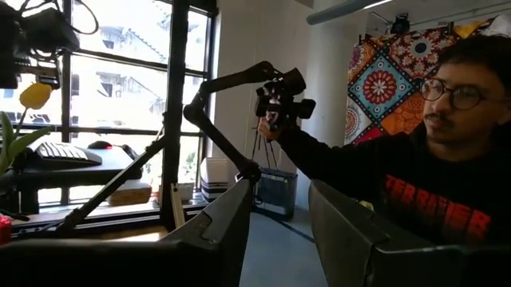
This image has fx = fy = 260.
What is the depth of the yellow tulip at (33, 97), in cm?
43.6
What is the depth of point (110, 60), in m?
2.941
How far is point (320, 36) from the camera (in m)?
3.116
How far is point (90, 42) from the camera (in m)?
2.770
